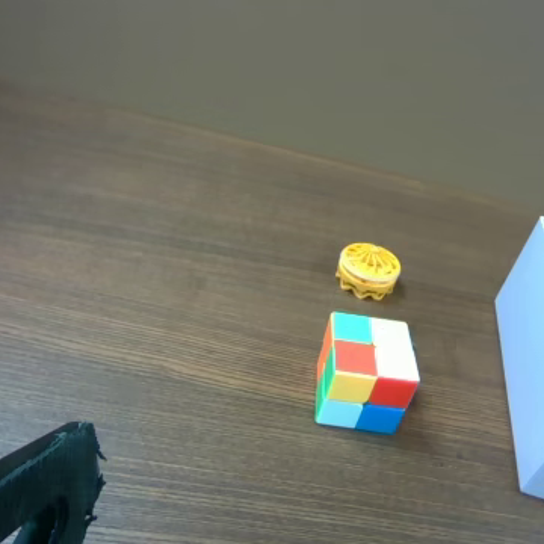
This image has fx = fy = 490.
Query: In gripper-forward terms, how far away is the multicoloured puzzle cube near (367, 375) from the tips?
Result: 14.8 cm
Query: Along the line the hand is pointing, how far ahead of the fingertips does the round yellow spoked toy near (367, 272) lie?
Result: 28.4 cm
Query: Would the gripper have to move left or right to meet the multicoloured puzzle cube near (367, 375)?
Result: right
